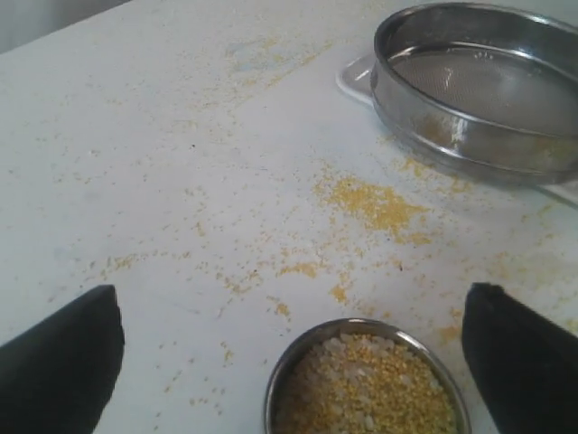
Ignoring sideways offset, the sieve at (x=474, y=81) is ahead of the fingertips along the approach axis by 12in.
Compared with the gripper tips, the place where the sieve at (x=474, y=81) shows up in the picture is higher.
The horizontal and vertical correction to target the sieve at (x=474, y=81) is 7in to the right and 1in up.
